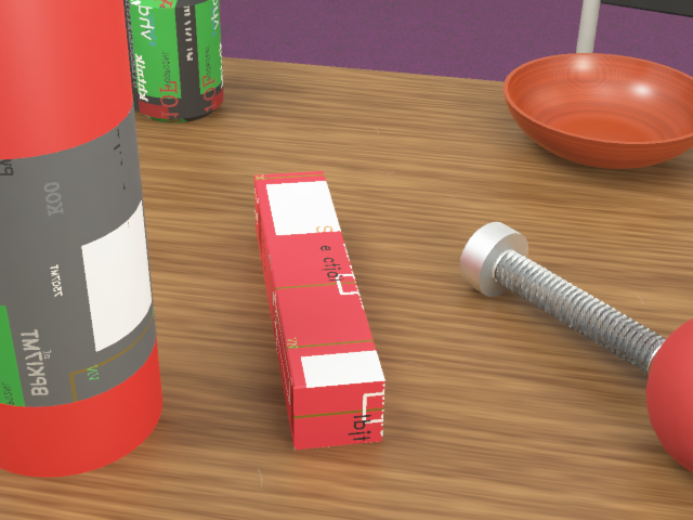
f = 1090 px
Need depth of the bowl @ (610, 108) from the camera. I need it in cm. Answer in JSON. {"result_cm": 77.6}
depth check: pixel (245, 241) vs pixel (142, 131), which is farther
Answer in JSON. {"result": "pixel (142, 131)"}
Which has more distance from the camera: the bolt @ (510, 270) or pixel (487, 92)? Answer in JSON. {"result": "pixel (487, 92)"}
What's nearer the camera in this picture, the box @ (316, 315) or pixel (173, 15)? Answer in JSON. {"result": "box @ (316, 315)"}
Looking at this photo, is pixel (560, 309) farther from the camera than pixel (57, 176)? Answer in JSON. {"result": true}
Compute the depth of pixel (583, 377) in camera coordinates. I need it in cm. Answer in JSON. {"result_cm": 53.6}
